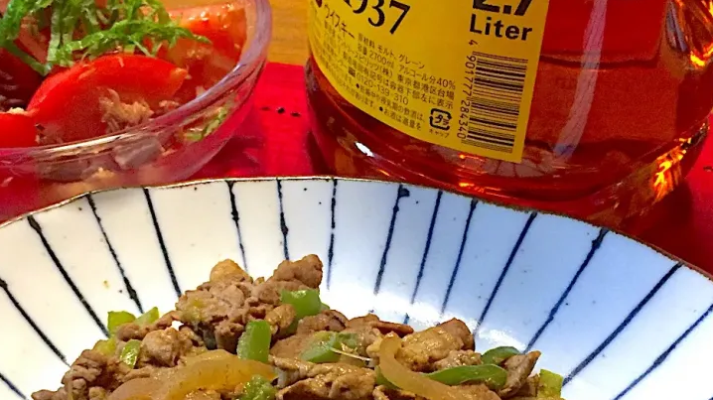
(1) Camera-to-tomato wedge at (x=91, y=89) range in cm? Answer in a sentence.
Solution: Looking through the camera, the tomato wedge at (x=91, y=89) is about 41.9 centimetres away.
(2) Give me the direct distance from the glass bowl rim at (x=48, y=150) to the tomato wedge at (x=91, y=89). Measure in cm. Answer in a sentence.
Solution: Between the glass bowl rim at (x=48, y=150) and the tomato wedge at (x=91, y=89), the distance is 3.8 centimetres.
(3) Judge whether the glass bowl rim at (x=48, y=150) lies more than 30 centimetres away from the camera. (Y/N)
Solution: Y
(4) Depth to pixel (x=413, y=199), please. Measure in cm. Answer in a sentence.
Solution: As far as I can tell, pixel (x=413, y=199) is 37.1 centimetres from the camera.
